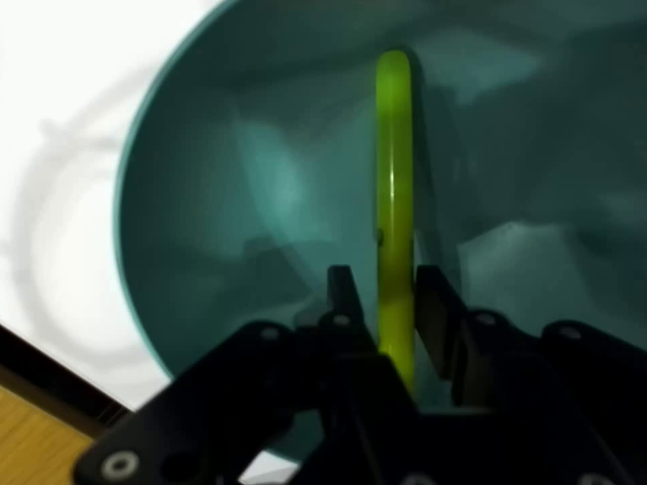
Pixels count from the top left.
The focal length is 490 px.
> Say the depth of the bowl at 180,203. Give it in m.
Depth: 0.158 metres.
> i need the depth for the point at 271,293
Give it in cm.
I'd say 20.0 centimetres.
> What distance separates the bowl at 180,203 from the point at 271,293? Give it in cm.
approx 5.9 centimetres
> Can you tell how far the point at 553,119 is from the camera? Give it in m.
About 0.176 metres.
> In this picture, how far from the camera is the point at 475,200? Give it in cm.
I'd say 20.2 centimetres.
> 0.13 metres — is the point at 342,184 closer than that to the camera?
nope
